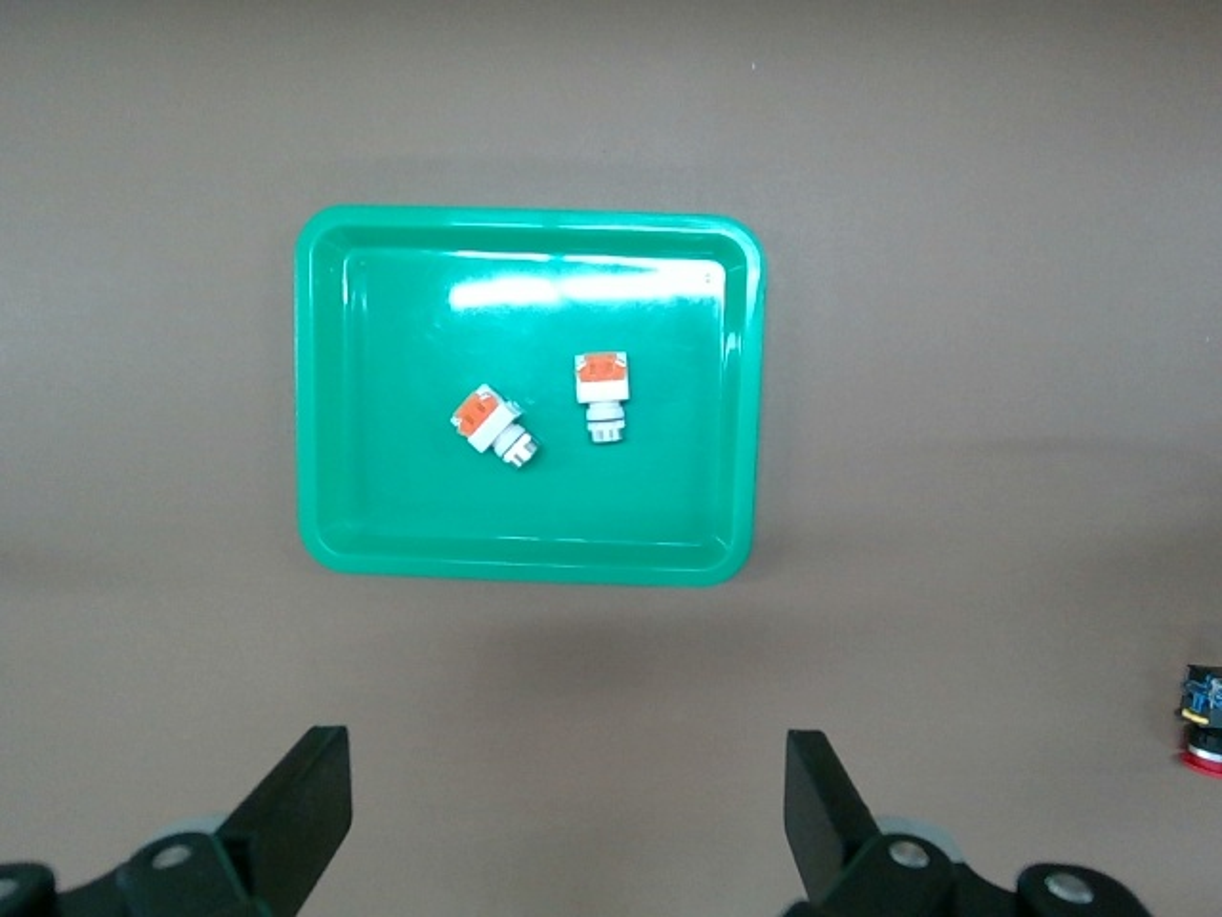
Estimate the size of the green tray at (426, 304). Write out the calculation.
True span ~ 33.0 cm
Edges: (298, 389), (758, 402)
Span in the image = sqrt((758 - 298)**2 + (402 - 389)**2) = 460 px
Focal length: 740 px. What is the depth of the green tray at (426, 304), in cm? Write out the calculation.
Distance = focal length * true span / span in the image = 740 * 33.0 / 460 = 53.1 cm
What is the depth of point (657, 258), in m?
0.543
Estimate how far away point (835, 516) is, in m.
0.560
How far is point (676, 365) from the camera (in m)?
0.552
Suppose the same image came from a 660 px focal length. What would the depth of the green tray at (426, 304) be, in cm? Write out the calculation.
Distance = focal length * true span / span in the image = 660 * 33.0 / 460 = 47.3 cm
